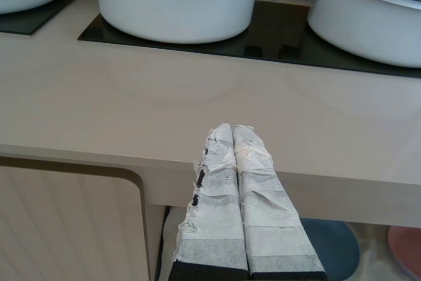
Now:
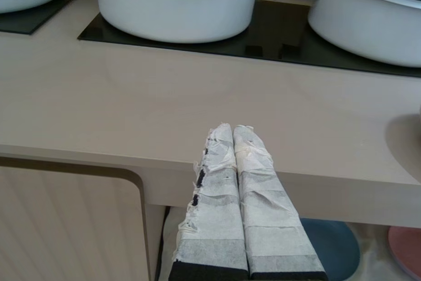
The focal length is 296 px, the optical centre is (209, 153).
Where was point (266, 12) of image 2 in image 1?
[265, 12]
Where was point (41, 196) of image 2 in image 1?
[41, 196]
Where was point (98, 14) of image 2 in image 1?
[99, 15]
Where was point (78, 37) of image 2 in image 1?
[79, 38]
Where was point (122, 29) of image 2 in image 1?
[122, 29]
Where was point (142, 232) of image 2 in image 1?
[142, 232]
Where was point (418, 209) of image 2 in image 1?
[417, 209]
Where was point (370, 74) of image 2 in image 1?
[369, 74]
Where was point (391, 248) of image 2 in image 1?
[391, 248]
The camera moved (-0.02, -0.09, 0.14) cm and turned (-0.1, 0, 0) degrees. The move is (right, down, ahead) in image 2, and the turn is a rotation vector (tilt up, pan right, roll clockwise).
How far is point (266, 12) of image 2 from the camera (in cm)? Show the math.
In image 1: (265, 12)
Lens distortion: small
Without the rotation = (265, 12) rotated by (0.1, 0, 0) degrees = (265, 11)
Parallax in x = 265 - 266 = -1 px, too small to triangulate
Estimated depth ~ 72.3 cm
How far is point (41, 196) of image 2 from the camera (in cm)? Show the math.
In image 1: (41, 196)
Lens distortion: small
Without the rotation = (41, 196) rotated by (0.1, 0, 0) degrees = (41, 195)
Parallax in y = 195 - 196 = -1 px, too small to triangulate
Estimated depth ~ 38.9 cm
